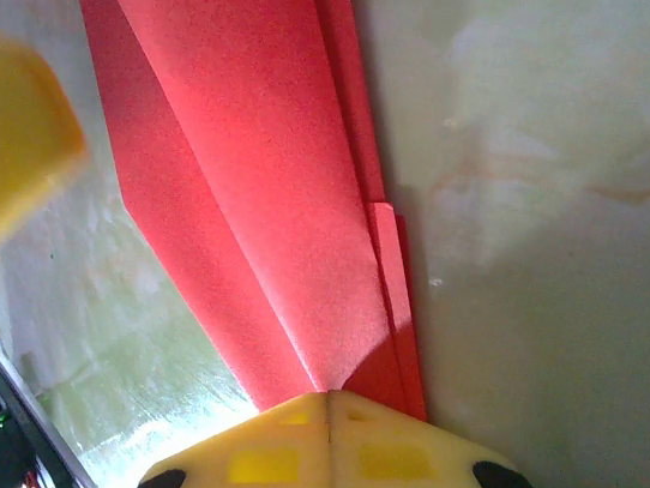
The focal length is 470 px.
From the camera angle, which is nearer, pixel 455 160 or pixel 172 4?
pixel 455 160

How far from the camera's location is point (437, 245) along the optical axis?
69 millimetres

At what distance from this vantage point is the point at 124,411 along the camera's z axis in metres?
0.20

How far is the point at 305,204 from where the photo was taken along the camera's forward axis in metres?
0.08

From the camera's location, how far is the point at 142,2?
9.7 cm

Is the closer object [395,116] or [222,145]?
[395,116]

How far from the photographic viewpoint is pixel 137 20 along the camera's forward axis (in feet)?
0.33

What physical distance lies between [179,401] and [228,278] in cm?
6.6

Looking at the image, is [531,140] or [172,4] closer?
[531,140]

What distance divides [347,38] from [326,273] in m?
0.04

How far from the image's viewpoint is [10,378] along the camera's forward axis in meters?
0.41

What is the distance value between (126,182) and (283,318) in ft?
0.23

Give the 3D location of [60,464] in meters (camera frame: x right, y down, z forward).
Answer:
(-0.191, 0.159, 0.336)

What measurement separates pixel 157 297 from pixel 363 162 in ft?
0.31

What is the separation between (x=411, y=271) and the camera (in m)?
0.07

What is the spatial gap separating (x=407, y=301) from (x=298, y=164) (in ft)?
0.10

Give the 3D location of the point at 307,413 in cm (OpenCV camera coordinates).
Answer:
(-0.3, 2.9, 8.2)

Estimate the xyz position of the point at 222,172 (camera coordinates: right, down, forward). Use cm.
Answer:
(-2.1, -1.5, 9.6)

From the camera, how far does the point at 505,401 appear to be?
0.222 ft

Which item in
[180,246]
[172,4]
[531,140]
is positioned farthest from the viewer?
[180,246]

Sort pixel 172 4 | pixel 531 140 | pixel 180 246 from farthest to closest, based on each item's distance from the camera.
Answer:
pixel 180 246
pixel 172 4
pixel 531 140

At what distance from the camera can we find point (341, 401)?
8.6 centimetres

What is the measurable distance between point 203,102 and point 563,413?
0.268 feet
